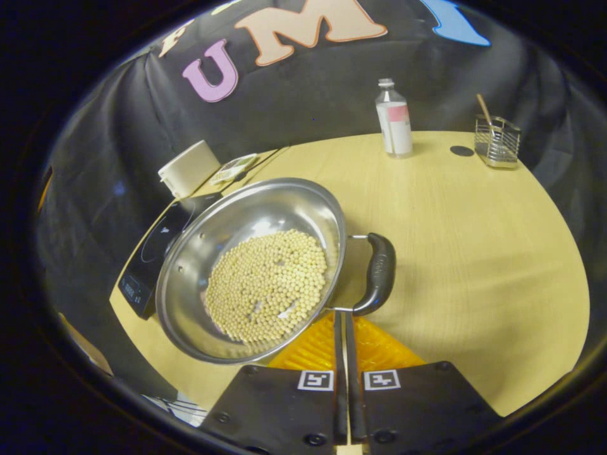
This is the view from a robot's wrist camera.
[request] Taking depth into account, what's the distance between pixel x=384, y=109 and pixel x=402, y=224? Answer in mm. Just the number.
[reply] 248
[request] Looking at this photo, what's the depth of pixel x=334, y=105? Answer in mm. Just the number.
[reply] 471
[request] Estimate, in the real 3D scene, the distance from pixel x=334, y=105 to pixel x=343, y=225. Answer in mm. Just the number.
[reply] 481
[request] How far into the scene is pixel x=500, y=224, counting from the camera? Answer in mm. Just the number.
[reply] 175
